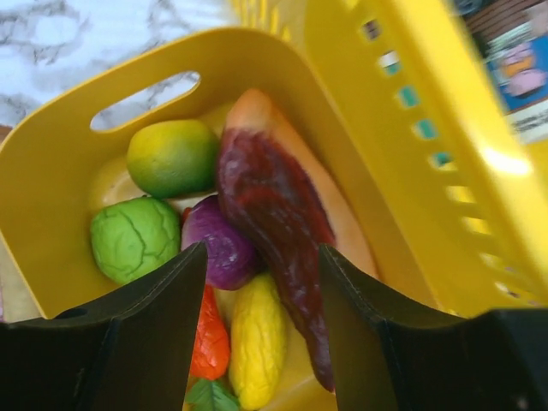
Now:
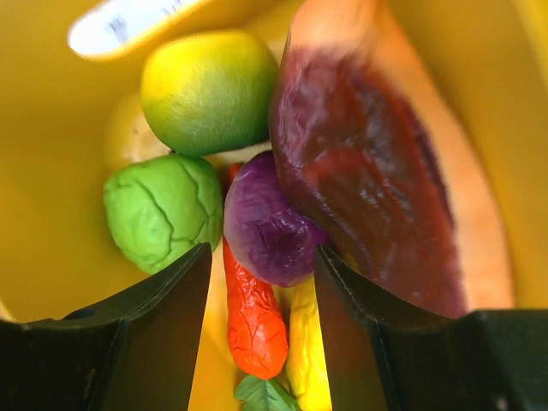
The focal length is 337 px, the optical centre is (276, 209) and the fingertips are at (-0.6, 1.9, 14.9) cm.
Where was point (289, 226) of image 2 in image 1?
[228, 239]
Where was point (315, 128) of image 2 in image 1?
[241, 173]
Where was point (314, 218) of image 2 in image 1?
[243, 232]
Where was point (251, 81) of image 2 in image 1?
[202, 148]
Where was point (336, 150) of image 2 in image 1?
[255, 186]
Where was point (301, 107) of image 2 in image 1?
[233, 161]
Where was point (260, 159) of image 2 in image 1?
[206, 200]
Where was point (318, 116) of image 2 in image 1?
[243, 166]
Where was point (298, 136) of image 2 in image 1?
[231, 178]
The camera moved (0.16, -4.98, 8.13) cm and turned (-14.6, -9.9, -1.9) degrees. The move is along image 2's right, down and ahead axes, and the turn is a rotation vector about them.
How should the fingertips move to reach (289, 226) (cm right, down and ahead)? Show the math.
Match in image 1: (228, 239)
Lens distortion: small
With the camera's turn undone = (228, 239) rotated by (14.6, 9.9, 1.9) degrees = (287, 152)
Disparity in y = 152 − 226 = -74 px
Pixels from centre = 152 − 209 = -57 px
Depth = (focal length × move down − pixels from centre × move ahead) ÷ disparity = (337 × (-4.98) − (-57) × 8.13) ÷ (-74) = (-1678.26 − (-463.41)) ÷ (-74) = -1214.85 ÷ (-74) = 16.4 cm
Right of the camera = (x − centre x) × depth ÷ focal length = (289 − 276) × 16.4 ÷ 337 = 0.6 cm
Down from the camera = (y − centre y) × depth ÷ focal length = (226 − 209) × 16.4 ÷ 337 = 0.8 cm
From the fingertips = (right, down, depth) − fingertips = (0.6, 0.8, 16.4) − (-0.6, 1.9, 14.9) = (1.2, -1.1, 1.5) cm
Between the fingers? no
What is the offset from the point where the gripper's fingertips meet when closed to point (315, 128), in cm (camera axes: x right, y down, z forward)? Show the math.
Match in image 1: (241, 173)
Lens distortion: small
With the camera's turn undone = (241, 173) rotated by (14.6, 9.9, 1.9) degrees = (302, 81)
Disparity in y = 81 − 128 = -47 px
Pixels from centre = 81 − 209 = -128 px
Depth = (focal length × move down − pixels from centre × move ahead) ÷ disparity = (337 × (-4.98) − (-128) × 8.13) ÷ (-47) = (-1678.26 − (-1040.64)) ÷ (-47) = -637.62 ÷ (-47) = 13.6 cm
Right of the camera = (x − centre x) × depth ÷ focal length = (315 − 276) × 13.6 ÷ 337 = 1.6 cm
Down from the camera = (y − centre y) × depth ÷ focal length = (128 − 209) × 13.6 ÷ 337 = -3.3 cm
From the fingertips = (right, down, depth) − fingertips = (1.6, -3.3, 13.6) − (-0.6, 1.9, 14.9) = (2.2, -5.2, -1.3) cm
Between the fingers? no
